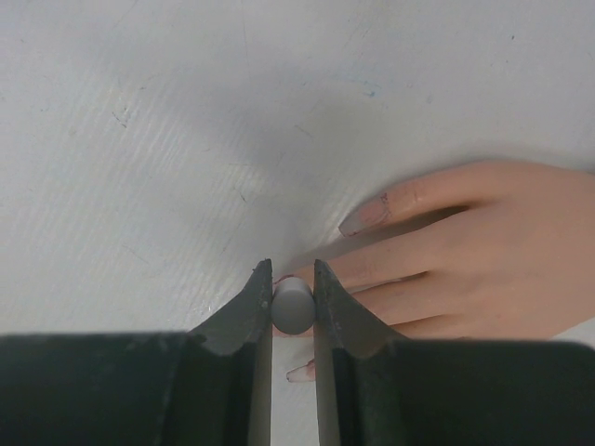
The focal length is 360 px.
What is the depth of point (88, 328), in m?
0.182
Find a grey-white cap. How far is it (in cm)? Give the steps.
Location: (292, 308)
Edges: (293, 277), (293, 334)
Apparent span = 334 − 277 = 57 px
Actual span ≈ 1.9 cm
Depth = focal length × actual span / apparent span = 360 × 1.9 / 57 = 12.0 cm
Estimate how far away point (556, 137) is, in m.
0.177
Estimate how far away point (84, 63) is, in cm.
16.5
